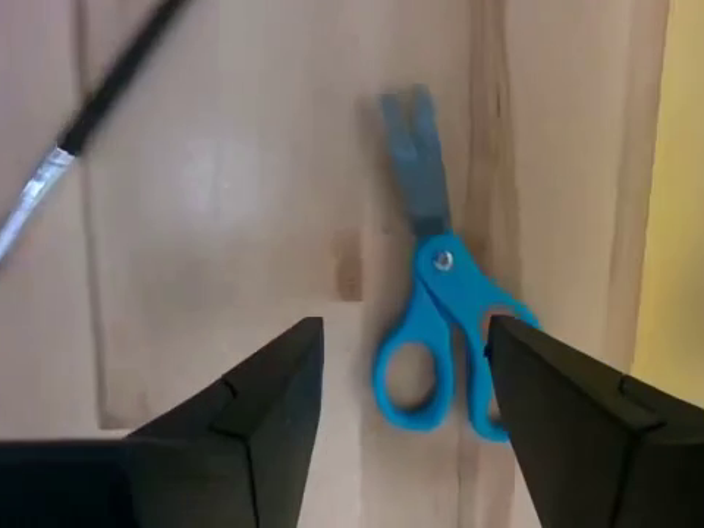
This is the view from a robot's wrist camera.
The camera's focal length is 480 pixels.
[request] How far back from the lens is the spot at pixel 408,390?
[reply] Close to 168 millimetres.
[request] what is distance of the spot at pixel 144,305 to the camera
[reply] It's roughly 157 millimetres from the lens.
[request] The spot at pixel 514,365 and the spot at pixel 263,119: how much farther off is the second one?
[reply] Approximately 52 millimetres.
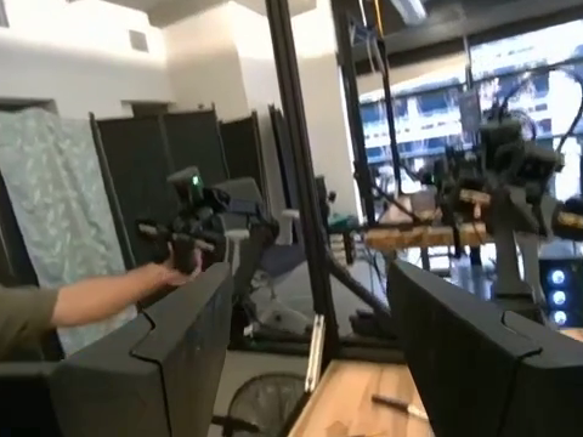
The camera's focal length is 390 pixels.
[request] How far back from the lens is the spot at pixel 132,351?
[reply] Close to 60 millimetres.
[request] what is distance of the spot at pixel 544,100 to the camera
[reply] It's roughly 3680 millimetres from the lens.
[request] The spot at pixel 510,142 and the spot at pixel 344,205: how much farther off is the second one?
[reply] Approximately 2207 millimetres.
